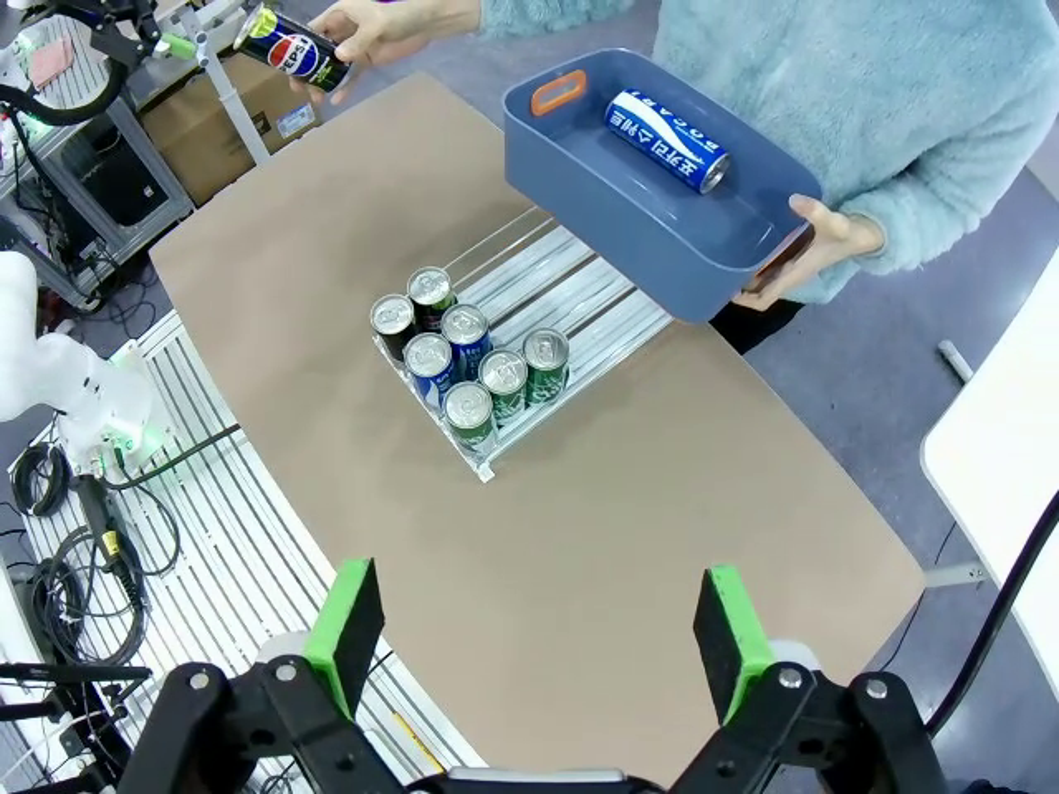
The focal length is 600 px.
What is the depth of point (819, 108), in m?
0.525
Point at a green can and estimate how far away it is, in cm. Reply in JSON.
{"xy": [546, 348], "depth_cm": 63.8}
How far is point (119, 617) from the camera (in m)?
0.792
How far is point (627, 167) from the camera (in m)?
0.588
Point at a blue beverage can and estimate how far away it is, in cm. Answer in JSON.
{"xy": [427, 354], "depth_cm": 63.4}
